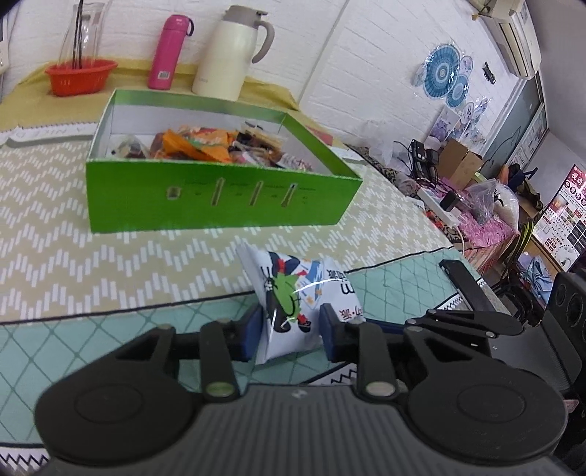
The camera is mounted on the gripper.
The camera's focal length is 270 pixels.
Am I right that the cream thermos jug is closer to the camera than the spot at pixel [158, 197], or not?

No

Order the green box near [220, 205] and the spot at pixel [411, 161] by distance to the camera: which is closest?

The green box near [220, 205]

